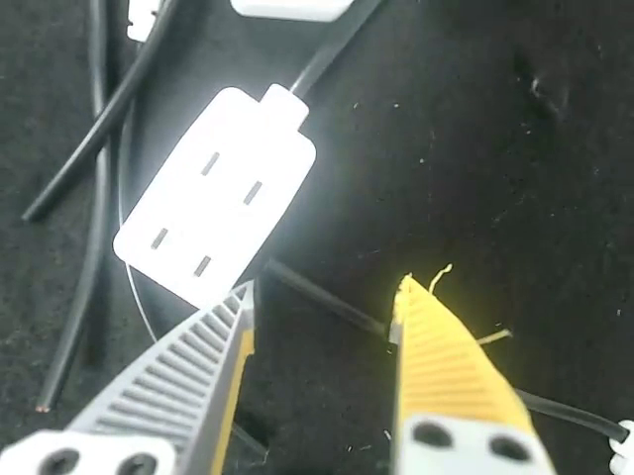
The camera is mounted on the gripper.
Guess how far the white outlet block seen at [213, 223] is from the lens.
Roughly 0.109 meters.

Guess how far the spot at [94, 232] is from the lens.
Roughly 0.126 meters.

Guess how far the spot at [147, 384] is from the lens.
Roughly 0.089 meters.

Guess how far the spot at [401, 295] is from the lens.
Roughly 0.120 meters.

Guess how far the spot at [204, 316] is from the lens.
Roughly 0.109 meters.

Guess how far the spot at [489, 380] is from the lens.
Roughly 0.088 meters.

Give me the depth of the spot at [107, 142].
The depth is 0.123 meters.

